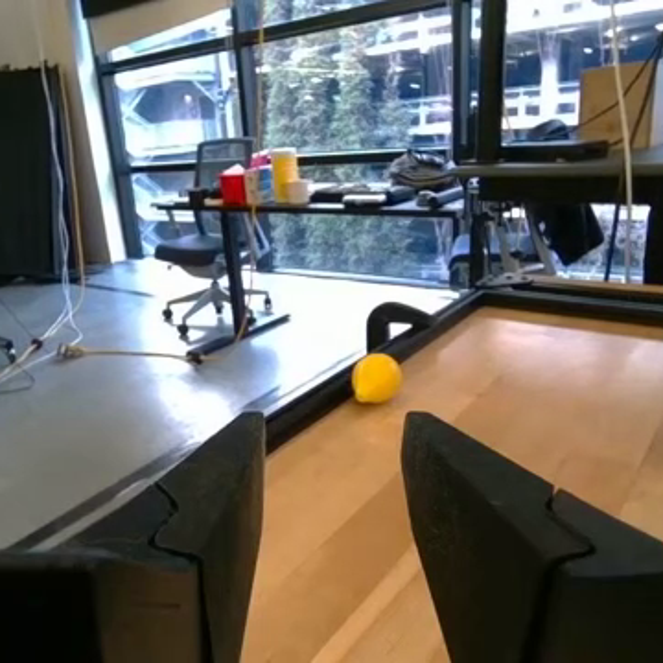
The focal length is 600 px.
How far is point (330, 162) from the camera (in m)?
3.58
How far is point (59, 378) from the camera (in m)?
2.54
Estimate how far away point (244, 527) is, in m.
0.08
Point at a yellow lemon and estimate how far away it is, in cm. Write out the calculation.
Location: (378, 369)
Edge pixels: (352, 378), (400, 378)
Apparent span = 400 − 352 = 48 px
Real span ≈ 4.2 cm
Distance = focal length × real span ÷ apparent span = 600 × 4.2 ÷ 48 = 52.5 cm
